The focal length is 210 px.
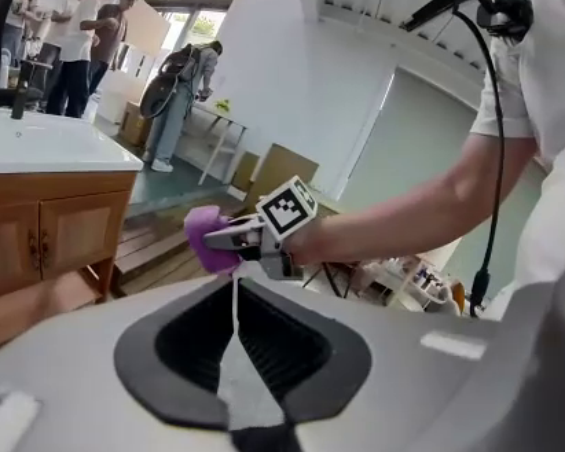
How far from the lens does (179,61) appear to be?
138.2 cm

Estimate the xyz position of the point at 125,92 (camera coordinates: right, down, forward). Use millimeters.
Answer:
(-2513, -2117, 2267)

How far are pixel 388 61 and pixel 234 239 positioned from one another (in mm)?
3061

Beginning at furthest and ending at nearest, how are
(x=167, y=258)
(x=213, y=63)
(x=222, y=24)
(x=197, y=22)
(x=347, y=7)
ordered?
(x=197, y=22) > (x=222, y=24) > (x=347, y=7) > (x=213, y=63) > (x=167, y=258)

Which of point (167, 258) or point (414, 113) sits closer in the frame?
point (167, 258)

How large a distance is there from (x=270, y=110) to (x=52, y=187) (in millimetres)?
2610

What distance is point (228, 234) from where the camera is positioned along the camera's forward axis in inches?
13.31

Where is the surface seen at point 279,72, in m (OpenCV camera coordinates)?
(0.052, -2.001, 2.266)

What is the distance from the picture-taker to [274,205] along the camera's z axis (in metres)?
0.305

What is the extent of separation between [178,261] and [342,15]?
3.356 m

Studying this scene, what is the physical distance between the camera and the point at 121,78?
2122 mm

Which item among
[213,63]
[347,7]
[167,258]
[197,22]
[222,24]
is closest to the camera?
[167,258]

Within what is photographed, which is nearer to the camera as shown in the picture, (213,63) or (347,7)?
(213,63)

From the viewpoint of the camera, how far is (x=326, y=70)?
2.196 meters

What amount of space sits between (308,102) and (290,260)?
2.581 meters

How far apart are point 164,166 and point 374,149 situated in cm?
254.6

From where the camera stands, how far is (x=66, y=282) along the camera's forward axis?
2.119 feet

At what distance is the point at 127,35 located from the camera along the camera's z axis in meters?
1.578

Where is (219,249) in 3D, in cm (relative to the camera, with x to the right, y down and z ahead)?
(-11.0, 4.4, 35.9)

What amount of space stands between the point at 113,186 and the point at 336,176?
97.11 inches

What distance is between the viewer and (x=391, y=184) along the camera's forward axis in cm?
260.5

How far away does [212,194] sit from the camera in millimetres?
2293

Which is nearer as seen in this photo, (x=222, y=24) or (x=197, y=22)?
(x=222, y=24)
